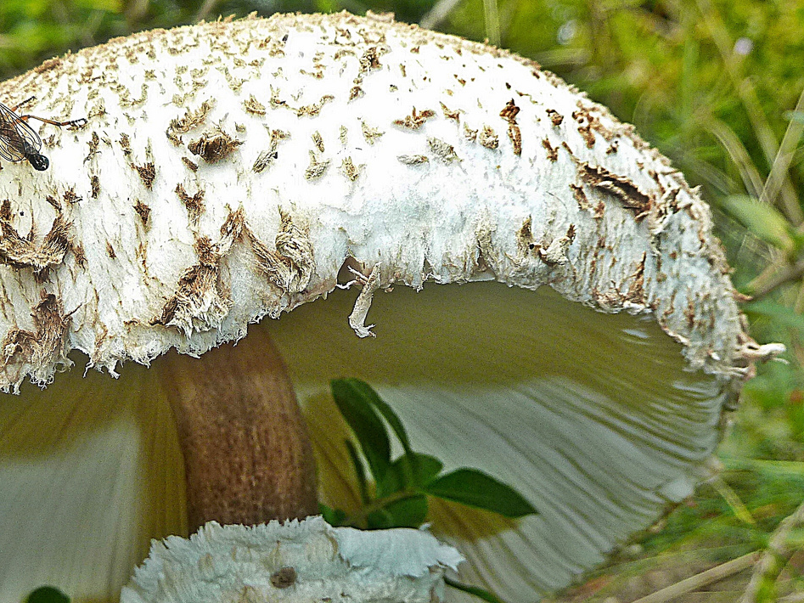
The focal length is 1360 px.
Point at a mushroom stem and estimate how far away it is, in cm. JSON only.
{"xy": [239, 434], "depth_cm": 19.5}
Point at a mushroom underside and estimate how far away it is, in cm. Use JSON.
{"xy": [127, 487], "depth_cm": 23.1}
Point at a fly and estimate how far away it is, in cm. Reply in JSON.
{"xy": [4, 132], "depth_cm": 15.7}
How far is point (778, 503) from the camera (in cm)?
31.8
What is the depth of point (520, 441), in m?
0.23
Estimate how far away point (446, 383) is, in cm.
22.1
